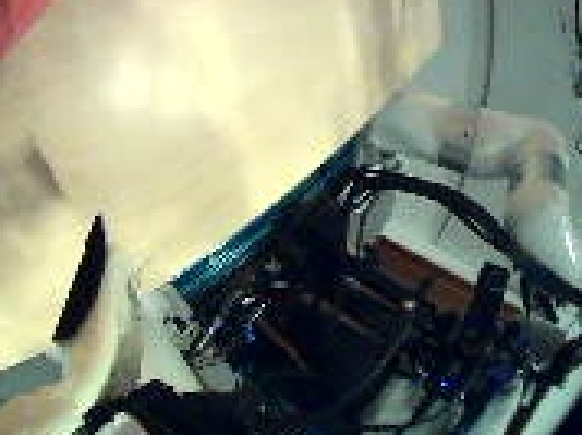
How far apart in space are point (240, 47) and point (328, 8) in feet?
0.310

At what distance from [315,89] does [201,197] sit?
0.383ft

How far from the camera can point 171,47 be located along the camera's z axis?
0.264 ft

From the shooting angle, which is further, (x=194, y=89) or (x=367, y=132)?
(x=367, y=132)

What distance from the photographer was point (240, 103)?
0.415 ft

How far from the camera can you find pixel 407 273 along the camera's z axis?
1544mm

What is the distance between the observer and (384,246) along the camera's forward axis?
1636mm

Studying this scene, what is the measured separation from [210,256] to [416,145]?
30.5cm

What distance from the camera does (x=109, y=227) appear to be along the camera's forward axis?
0.337ft

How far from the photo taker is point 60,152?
6.7cm

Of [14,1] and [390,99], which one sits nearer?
[14,1]

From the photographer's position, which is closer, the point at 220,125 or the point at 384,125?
the point at 220,125

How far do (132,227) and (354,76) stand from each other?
0.222 meters

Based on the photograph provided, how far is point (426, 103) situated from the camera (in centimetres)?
32.3

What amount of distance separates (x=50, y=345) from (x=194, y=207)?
13.8 centimetres

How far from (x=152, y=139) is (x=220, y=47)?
0.058m

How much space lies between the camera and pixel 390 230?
5.378 ft

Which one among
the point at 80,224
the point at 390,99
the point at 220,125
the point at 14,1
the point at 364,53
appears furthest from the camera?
the point at 390,99

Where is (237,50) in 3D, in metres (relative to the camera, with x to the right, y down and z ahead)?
(-0.024, -0.085, 0.107)

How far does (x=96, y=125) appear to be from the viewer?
2.91 inches

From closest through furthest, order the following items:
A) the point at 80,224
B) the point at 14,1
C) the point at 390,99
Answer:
the point at 14,1, the point at 80,224, the point at 390,99

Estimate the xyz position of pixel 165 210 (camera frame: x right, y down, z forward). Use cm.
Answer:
(-6.7, -0.1, 12.4)

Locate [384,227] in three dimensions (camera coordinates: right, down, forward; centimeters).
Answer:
(57.9, 7.9, 159.7)
